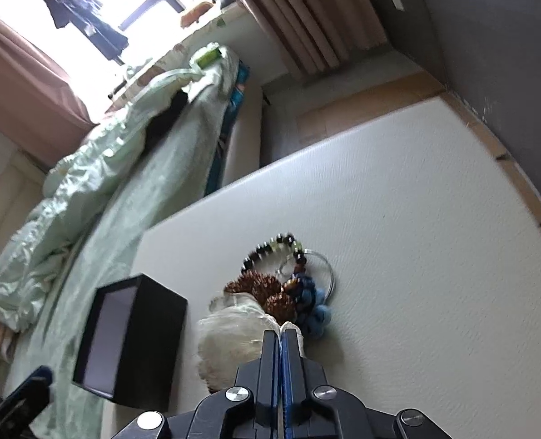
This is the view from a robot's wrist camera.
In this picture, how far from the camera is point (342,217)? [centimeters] 20.7 centimeters.
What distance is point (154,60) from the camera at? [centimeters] 144.5 centimeters.
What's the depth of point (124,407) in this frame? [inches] 8.2 inches.
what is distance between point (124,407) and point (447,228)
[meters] 0.326 meters.
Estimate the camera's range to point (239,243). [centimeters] 25.6 centimeters.
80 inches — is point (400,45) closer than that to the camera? Yes.
